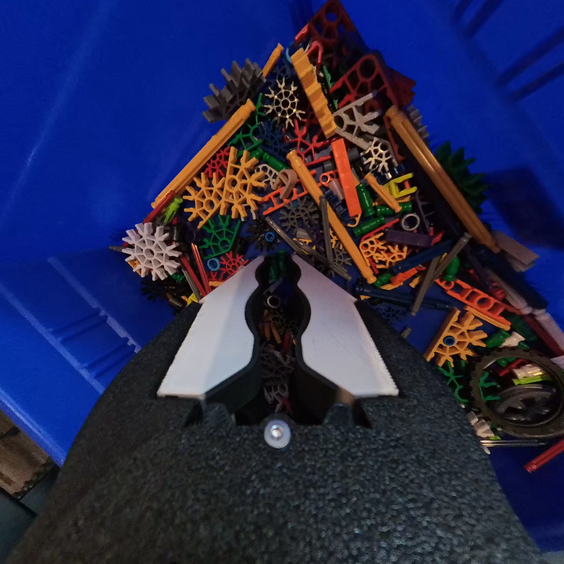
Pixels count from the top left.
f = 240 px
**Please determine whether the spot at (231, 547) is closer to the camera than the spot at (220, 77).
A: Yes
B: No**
A

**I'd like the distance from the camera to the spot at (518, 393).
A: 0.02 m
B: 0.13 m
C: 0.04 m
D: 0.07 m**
B

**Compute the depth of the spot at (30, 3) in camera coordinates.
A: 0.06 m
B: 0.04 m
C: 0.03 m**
A

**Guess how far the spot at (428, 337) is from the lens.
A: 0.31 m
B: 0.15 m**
B

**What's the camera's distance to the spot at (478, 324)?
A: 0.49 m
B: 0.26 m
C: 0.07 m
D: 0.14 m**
D

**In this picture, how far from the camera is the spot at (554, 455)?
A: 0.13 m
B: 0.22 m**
A

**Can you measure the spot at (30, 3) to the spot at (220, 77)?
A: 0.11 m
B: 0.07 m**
B

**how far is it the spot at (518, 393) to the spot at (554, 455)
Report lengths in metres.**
0.04 m.

